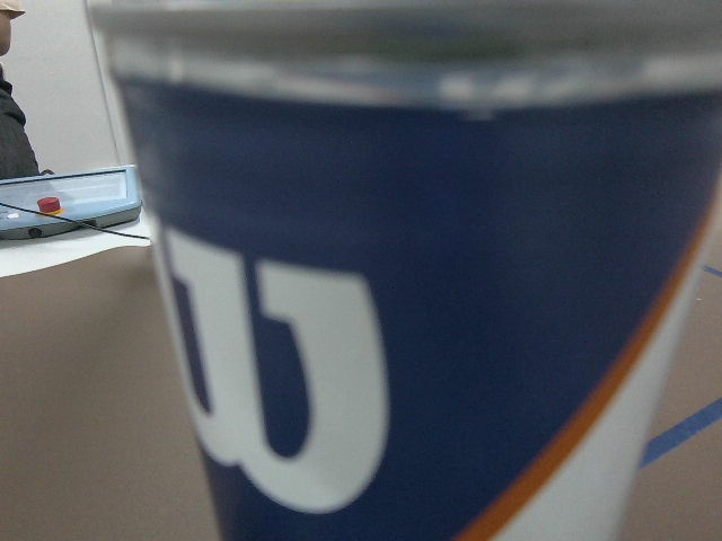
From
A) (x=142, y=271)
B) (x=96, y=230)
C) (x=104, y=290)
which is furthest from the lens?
(x=96, y=230)

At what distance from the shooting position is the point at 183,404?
31.9cm

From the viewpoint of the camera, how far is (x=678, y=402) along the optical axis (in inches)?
12.61

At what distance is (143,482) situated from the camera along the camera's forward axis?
10.53 inches

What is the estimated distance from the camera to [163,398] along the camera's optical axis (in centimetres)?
32.3

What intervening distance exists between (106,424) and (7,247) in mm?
580

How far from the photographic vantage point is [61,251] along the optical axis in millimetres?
731

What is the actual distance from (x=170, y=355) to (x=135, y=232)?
0.495m

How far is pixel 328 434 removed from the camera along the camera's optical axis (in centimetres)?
15.1

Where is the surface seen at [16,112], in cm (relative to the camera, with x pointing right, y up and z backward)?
(-82.6, 38.5, -124.8)

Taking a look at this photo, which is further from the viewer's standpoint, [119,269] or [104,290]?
[119,269]

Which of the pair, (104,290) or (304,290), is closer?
(304,290)

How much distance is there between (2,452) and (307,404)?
0.758ft

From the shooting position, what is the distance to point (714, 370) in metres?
0.349

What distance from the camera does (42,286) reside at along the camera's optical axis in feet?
1.453

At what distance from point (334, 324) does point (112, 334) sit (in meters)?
0.294

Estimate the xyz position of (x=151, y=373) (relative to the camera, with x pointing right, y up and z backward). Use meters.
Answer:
(-0.137, -0.066, -0.344)
